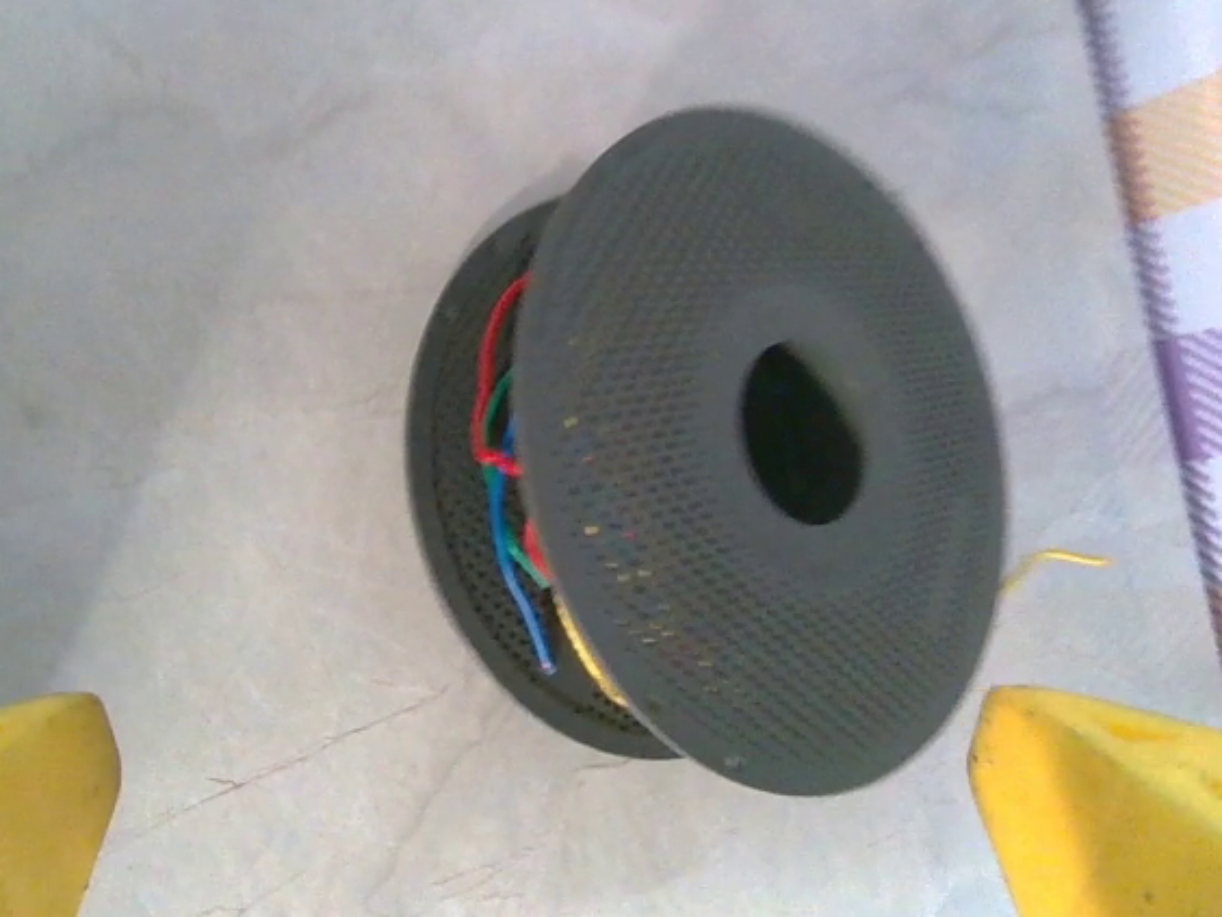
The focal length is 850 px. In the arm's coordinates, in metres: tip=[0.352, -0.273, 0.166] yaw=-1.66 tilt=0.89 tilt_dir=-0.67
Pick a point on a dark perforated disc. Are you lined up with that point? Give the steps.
Dark perforated disc: at (761, 458)
Going straight down, the gripper lands at: (208, 681)
Error right in the image ≈ 0.142 m
Error up in the image ≈ 0.062 m
Image right, in the arm's axes = (cos(yaw), sin(yaw)) = (cos(-1.66), sin(-1.66)) = (-0.089, -0.996)
Image up, in the arm's axes = (-sin(yaw), cos(yaw)) = (0.996, -0.089)
Move = error right · image right + error up · image up = 0.142 · (-0.089, -0.996) + 0.062 · (0.996, -0.089) = (0.049, -0.147) m
New position = tip + move = (0.352, -0.273) + (0.049, -0.147) = (0.401, -0.420) m
Distance to move = √(0.049² + (-0.147)²) = 0.155 m
Lined up (within 0.02 m)? 0.155 ≥ 0.02, so no
